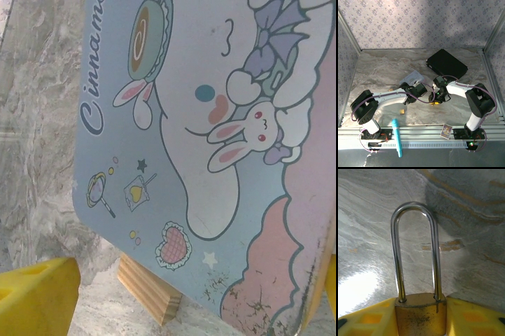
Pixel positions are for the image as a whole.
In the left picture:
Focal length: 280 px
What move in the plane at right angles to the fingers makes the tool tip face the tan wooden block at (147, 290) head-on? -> Needs 39mm to the left and 101mm down to point at the tan wooden block at (147, 290).
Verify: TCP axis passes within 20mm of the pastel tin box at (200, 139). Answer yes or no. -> no
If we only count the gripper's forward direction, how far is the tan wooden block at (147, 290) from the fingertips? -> 78mm along the approach axis.
